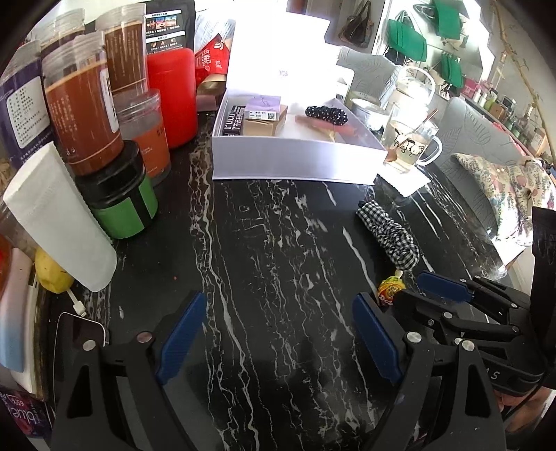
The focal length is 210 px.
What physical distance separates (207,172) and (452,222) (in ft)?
1.283

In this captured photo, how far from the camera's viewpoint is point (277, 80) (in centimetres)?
34.4

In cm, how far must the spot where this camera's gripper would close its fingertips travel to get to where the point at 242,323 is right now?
5.0

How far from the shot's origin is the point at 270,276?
18.4 centimetres

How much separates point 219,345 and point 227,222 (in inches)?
4.68

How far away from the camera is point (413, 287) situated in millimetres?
192

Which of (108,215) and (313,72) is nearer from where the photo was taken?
(108,215)

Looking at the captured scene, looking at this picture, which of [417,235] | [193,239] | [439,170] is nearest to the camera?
[193,239]

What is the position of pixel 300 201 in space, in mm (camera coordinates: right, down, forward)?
(27, -39, 244)

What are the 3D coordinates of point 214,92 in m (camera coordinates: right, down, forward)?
(-0.127, -0.291, 0.353)

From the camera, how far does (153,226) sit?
19.7 cm

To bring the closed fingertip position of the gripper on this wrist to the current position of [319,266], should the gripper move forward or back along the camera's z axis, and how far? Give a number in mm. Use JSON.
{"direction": "forward", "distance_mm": 64}

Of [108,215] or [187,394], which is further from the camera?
[108,215]

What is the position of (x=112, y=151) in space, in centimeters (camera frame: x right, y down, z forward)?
(-14.1, -7.1, 13.2)

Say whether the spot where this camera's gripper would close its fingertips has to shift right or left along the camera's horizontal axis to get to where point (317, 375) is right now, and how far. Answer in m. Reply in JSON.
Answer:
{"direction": "right", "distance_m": 0.032}

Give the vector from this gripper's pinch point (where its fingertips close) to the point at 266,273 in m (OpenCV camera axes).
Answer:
(-0.009, -0.001, 0.055)

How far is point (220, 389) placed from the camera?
0.122 metres

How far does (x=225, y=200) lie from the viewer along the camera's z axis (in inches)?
9.09

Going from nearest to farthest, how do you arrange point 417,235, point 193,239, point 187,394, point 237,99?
1. point 187,394
2. point 193,239
3. point 417,235
4. point 237,99

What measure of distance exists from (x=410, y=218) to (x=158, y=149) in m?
0.339

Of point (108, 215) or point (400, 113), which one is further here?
point (400, 113)

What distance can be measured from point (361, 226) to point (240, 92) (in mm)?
332

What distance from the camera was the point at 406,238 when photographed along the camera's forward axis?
0.186 metres

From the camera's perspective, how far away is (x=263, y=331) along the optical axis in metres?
0.154

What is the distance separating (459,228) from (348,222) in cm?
23.7

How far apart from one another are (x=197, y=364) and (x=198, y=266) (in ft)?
0.281

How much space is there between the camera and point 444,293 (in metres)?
0.143
